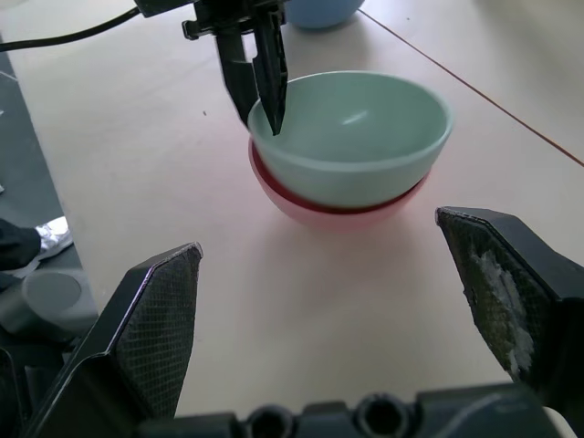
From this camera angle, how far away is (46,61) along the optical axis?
1.338 ft

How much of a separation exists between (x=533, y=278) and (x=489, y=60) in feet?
1.255

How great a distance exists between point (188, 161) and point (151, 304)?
270 mm

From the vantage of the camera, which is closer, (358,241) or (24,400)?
(358,241)

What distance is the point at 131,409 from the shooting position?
6.4 cm

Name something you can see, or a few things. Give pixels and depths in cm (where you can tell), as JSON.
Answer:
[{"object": "pink bowl", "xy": [301, 202], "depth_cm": 22.4}, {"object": "blue bowl", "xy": [315, 10]}]

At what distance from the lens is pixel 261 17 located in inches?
7.98

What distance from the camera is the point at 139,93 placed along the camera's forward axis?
374 millimetres

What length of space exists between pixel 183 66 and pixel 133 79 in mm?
56

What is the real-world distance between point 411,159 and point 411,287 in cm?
9.3

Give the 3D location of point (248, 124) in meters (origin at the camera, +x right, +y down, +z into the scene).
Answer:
(-0.024, -0.059, 0.227)

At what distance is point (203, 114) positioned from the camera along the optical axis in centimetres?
35.5

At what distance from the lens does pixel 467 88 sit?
342 mm

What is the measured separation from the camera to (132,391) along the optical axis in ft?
0.205

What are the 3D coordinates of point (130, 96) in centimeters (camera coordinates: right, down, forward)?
(-16.4, -12.8, 37.3)

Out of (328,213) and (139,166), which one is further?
(139,166)

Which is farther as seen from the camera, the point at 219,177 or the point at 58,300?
the point at 58,300

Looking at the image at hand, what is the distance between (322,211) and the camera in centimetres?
22.1
